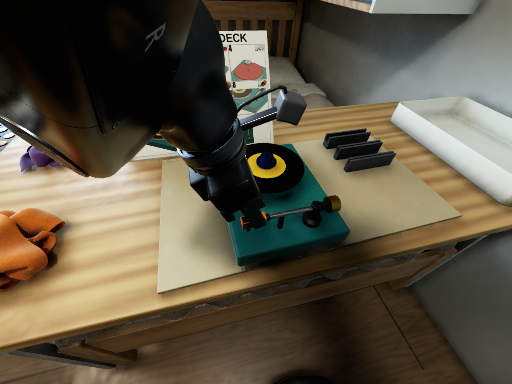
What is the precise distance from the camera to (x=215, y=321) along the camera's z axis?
0.81m

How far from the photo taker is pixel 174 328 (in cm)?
74.5

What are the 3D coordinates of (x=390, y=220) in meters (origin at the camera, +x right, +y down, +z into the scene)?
(0.296, 0.063, 0.464)

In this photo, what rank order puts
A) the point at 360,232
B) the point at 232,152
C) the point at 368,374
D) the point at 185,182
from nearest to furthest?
the point at 232,152
the point at 360,232
the point at 185,182
the point at 368,374

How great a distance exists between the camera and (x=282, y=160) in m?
0.49

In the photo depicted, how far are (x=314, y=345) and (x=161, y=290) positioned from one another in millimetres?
966

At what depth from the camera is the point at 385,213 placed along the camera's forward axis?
477 millimetres

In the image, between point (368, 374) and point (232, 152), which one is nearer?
point (232, 152)

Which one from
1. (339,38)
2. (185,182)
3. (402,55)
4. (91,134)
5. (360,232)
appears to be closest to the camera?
(91,134)

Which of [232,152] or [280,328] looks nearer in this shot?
[232,152]

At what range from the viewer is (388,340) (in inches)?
40.32

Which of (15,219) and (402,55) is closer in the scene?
(15,219)

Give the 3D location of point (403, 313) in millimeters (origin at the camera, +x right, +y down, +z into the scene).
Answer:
(775, 639, 1108)

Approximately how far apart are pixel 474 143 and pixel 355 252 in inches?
25.95

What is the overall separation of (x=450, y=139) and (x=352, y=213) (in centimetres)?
41.1

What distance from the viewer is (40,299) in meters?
0.34

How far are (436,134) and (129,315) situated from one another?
34.74 inches

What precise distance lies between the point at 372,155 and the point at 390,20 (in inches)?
39.34

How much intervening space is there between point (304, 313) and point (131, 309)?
3.233ft

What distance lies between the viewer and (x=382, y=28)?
1122 mm

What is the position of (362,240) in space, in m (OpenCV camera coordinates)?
(0.216, 0.098, 0.428)

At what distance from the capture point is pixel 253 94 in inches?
23.72

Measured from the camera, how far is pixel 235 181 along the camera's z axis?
0.664ft
